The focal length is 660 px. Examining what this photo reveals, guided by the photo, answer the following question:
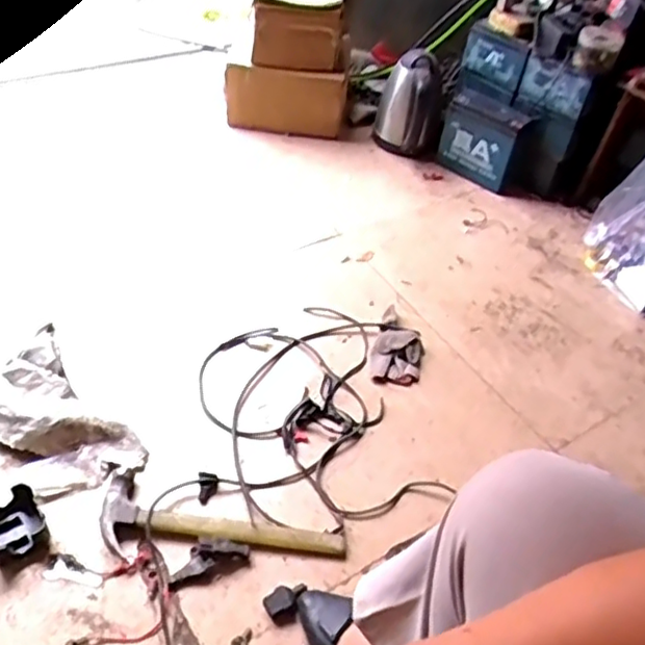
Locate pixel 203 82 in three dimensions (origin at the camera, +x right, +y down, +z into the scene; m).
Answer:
(-0.311, -0.626, 1.717)

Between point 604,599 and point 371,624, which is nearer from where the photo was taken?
point 604,599

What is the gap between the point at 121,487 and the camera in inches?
34.72

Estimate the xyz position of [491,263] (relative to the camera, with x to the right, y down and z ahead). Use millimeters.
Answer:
(354, -123, 1378)

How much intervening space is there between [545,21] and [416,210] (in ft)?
1.57

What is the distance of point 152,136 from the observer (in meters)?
1.63

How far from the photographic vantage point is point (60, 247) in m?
1.24

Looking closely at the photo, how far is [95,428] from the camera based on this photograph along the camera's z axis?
3.052 ft

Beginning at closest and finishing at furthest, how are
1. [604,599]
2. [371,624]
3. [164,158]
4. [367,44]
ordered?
[604,599] < [371,624] < [164,158] < [367,44]

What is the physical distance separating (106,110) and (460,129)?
88.9 cm

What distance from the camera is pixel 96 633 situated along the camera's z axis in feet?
2.54

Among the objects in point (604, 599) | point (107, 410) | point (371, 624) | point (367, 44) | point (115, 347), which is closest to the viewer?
point (604, 599)

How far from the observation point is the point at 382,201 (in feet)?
4.76

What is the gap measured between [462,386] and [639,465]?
0.989 ft

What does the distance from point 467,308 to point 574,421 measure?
0.973ft

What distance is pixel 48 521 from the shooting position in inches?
33.61

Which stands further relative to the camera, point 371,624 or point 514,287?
point 514,287

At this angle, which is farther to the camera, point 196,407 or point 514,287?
point 514,287

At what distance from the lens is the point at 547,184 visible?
1595 millimetres

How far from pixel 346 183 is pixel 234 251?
34.5 centimetres

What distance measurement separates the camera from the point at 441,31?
169.3 centimetres

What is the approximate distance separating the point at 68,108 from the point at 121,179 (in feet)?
1.22

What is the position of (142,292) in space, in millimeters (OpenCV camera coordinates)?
(-318, -52, 1158)
